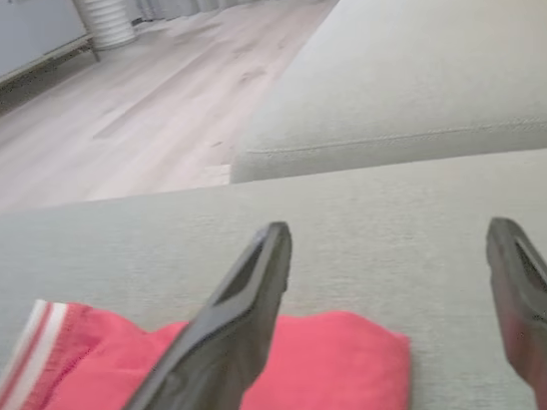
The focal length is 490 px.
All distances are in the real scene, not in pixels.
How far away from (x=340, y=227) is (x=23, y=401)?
0.208 m

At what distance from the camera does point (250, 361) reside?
0.085m

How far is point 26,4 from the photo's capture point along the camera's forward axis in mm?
2683

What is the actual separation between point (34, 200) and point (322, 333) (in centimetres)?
155.0

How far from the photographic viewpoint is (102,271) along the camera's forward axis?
403 millimetres

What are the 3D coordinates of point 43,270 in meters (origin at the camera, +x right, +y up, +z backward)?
(-0.178, -0.052, -0.436)

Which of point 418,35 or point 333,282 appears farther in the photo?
point 418,35

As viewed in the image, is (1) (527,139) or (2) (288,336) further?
(1) (527,139)

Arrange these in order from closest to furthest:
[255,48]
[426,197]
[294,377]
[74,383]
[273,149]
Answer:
[294,377] → [74,383] → [426,197] → [273,149] → [255,48]

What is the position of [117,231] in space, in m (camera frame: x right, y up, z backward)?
(-0.131, -0.023, -0.463)

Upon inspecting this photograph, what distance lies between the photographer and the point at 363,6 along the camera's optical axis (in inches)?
42.67

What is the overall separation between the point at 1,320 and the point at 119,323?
6.24 inches

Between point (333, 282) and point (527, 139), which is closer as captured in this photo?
point (333, 282)

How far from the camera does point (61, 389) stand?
0.833 feet

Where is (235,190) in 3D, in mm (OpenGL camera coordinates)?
(-34, 14, -476)

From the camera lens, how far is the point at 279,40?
2.560m

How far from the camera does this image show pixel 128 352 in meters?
0.260

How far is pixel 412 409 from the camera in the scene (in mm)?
222

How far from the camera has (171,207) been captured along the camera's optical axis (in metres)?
0.476

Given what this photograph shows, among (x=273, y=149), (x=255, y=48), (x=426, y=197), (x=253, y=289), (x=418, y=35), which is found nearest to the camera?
(x=253, y=289)

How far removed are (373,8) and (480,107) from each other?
57.5 cm

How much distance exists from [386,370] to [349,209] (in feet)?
0.585

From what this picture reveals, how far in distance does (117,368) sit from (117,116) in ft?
6.480
